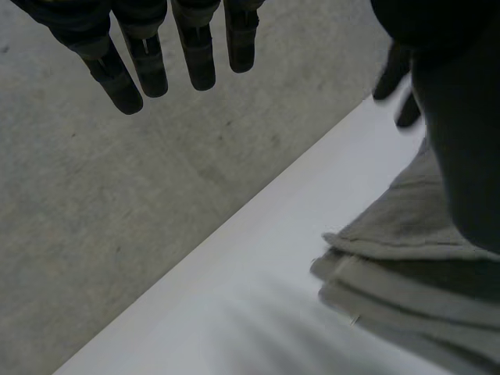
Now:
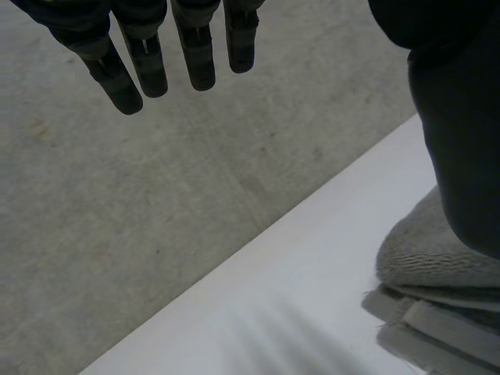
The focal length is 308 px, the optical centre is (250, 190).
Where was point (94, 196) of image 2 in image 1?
[42, 195]
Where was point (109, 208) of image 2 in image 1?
[61, 208]
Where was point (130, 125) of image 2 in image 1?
[77, 119]
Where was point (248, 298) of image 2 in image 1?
[214, 286]
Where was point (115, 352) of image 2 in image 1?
[78, 358]
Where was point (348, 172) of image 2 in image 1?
[305, 157]
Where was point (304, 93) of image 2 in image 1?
[258, 81]
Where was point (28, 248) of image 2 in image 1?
out of view
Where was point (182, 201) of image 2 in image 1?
[140, 196]
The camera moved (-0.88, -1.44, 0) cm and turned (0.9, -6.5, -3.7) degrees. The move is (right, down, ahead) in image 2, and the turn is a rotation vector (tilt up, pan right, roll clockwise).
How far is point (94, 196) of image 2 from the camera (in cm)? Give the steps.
In image 1: (42, 195)
Lens distortion: small
Without the rotation = (42, 195) rotated by (-0.9, 6.5, 3.7) degrees = (89, 188)
Parallax in y = 188 - 196 = -8 px, too small to triangulate
Estimated depth ≈ 57.8 cm
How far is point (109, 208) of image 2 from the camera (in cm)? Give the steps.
In image 1: (61, 208)
Lens distortion: small
Without the rotation = (61, 208) rotated by (-0.9, 6.5, 3.7) degrees = (105, 201)
Parallax in y = 201 - 208 = -7 px, too small to triangulate
Estimated depth ≈ 58.7 cm
